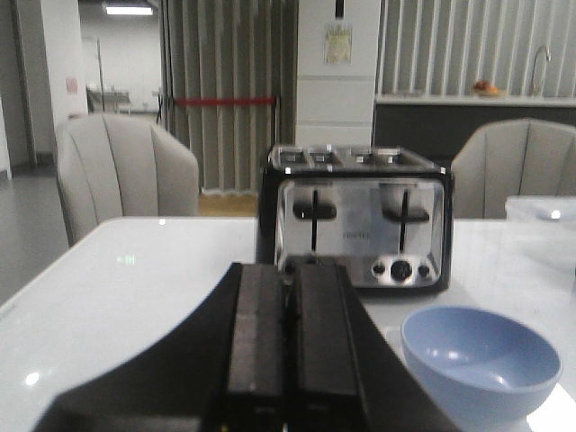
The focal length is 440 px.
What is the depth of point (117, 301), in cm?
57.8
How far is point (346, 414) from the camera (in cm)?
7.0
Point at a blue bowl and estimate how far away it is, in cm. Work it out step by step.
Location: (489, 371)
Opposite edges: (430, 307), (529, 412)
Apparent span = sqrt((529 - 430)^2 + (412 - 307)^2) = 144 px
Physical span ≈ 13.1 cm
Depth = focal length * physical span / apparent span = 440 * 13.1 / 144 = 40.0 cm
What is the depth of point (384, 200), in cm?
56.0
